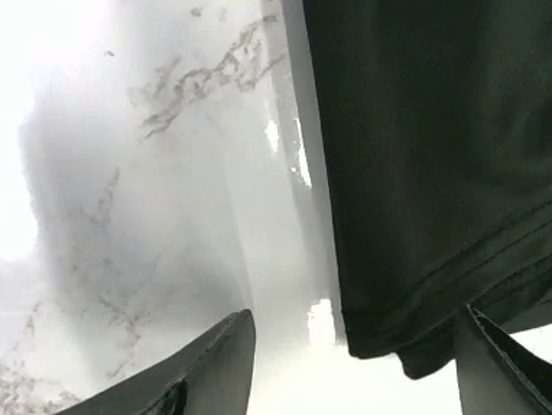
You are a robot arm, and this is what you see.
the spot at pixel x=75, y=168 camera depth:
135 mm.
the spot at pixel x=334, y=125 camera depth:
144 mm.
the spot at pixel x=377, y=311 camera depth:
157 mm.
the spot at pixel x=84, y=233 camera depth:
139 mm.
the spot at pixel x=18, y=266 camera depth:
138 mm.
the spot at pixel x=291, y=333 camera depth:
159 mm.
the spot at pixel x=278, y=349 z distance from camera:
159 mm.
